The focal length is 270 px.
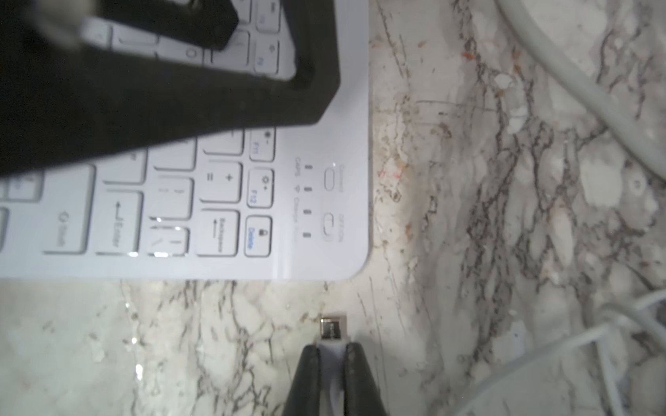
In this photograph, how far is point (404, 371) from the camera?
10.2cm

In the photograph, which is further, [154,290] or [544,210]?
[544,210]

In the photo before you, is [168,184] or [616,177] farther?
[616,177]

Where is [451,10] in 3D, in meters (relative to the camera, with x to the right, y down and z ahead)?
(0.054, -0.083, 0.123)

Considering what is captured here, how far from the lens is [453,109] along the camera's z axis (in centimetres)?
11.8

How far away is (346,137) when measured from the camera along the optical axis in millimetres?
110

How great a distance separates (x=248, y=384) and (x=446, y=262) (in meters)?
0.087

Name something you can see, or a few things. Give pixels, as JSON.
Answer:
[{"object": "white metal-tipped cable plug", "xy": [333, 328]}]

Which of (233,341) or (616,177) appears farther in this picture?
(616,177)

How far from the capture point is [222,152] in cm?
10.1

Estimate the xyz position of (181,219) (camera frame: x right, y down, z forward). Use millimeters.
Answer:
(-56, 4, 97)

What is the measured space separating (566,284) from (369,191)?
0.091m

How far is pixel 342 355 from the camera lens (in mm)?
95

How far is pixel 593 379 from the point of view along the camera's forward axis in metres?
0.112

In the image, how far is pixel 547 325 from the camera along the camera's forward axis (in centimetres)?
11.2

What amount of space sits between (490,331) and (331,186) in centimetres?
8.4

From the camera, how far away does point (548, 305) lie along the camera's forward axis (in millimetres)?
113

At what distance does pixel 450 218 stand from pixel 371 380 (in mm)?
66
